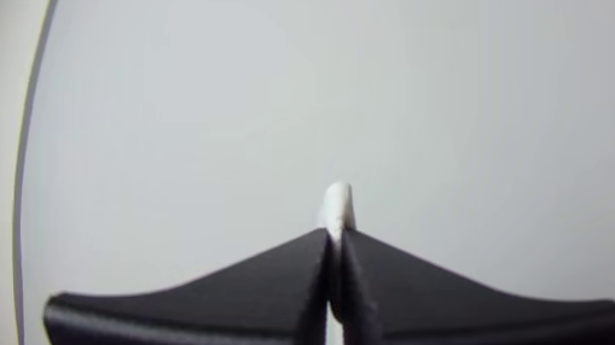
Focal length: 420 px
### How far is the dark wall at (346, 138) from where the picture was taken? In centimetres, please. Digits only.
Not in frame

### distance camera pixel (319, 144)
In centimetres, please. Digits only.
56.7

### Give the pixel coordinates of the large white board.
(458, 76)

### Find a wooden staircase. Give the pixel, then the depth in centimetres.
Can't see any wooden staircase

